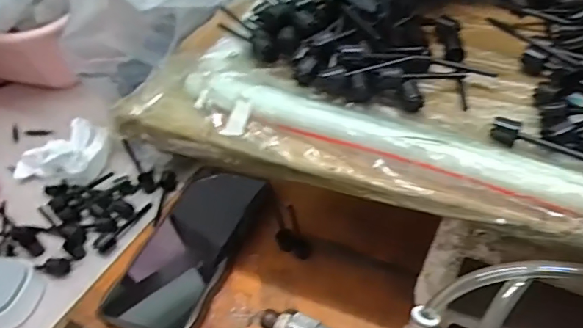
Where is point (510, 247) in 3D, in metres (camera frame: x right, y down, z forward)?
(0.156, 0.059, 0.317)

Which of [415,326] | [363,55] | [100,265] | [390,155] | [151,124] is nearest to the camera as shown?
[415,326]

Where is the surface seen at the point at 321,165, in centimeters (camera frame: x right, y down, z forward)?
(1.9, 0.1, 28.9)

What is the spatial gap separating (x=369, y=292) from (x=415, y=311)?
0.422ft

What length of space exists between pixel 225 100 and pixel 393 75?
0.362 ft

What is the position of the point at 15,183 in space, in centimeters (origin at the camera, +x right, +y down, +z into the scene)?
(-26.4, 2.1, 51.0)

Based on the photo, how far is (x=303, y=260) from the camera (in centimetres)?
40.1

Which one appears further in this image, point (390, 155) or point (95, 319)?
point (95, 319)

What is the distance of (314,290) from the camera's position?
38.0 cm

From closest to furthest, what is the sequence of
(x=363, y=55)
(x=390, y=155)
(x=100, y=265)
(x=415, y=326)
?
1. (x=415, y=326)
2. (x=390, y=155)
3. (x=363, y=55)
4. (x=100, y=265)

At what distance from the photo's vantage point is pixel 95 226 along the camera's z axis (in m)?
0.46

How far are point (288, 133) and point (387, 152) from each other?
0.07m

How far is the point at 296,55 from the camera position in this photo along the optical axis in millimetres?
331

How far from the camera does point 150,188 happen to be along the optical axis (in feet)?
1.59

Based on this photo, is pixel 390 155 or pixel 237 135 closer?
pixel 390 155

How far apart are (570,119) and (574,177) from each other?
0.212 feet

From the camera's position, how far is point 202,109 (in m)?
0.33

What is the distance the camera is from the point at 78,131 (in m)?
0.52

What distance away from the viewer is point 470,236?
1.071 feet

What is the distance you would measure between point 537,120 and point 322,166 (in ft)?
0.44

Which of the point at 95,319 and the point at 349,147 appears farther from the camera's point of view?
the point at 95,319

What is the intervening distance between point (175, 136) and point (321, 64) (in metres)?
0.11

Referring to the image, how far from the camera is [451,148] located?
254mm
